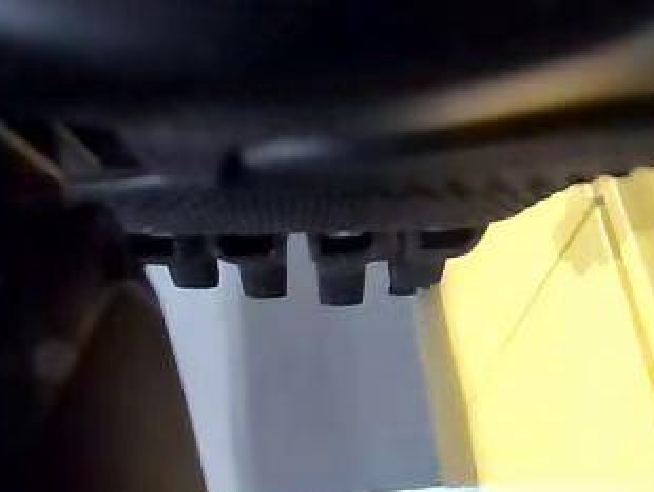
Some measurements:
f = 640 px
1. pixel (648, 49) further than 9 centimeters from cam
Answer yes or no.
no
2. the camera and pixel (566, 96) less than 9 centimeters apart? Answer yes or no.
yes
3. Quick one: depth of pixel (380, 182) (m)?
Its depth is about 0.070 meters.
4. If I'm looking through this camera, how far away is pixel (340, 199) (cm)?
Its depth is about 7.3 centimeters.
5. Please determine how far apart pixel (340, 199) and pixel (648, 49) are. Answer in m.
I get 0.031 meters.
